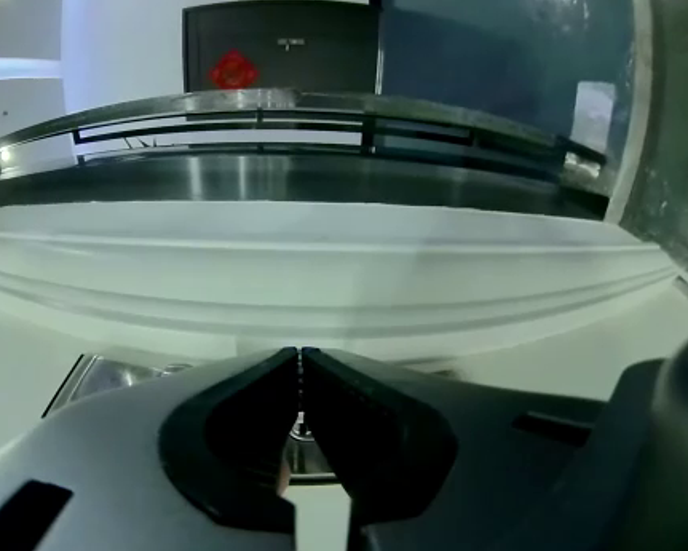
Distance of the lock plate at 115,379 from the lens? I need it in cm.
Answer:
Estimated at 13.3 cm.
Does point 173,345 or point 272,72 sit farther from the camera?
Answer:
Point 272,72 is farther.
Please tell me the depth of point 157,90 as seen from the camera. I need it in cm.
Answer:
It's 186.5 cm away.
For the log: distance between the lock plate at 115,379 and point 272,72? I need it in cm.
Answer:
Around 325.6 cm, point to point.
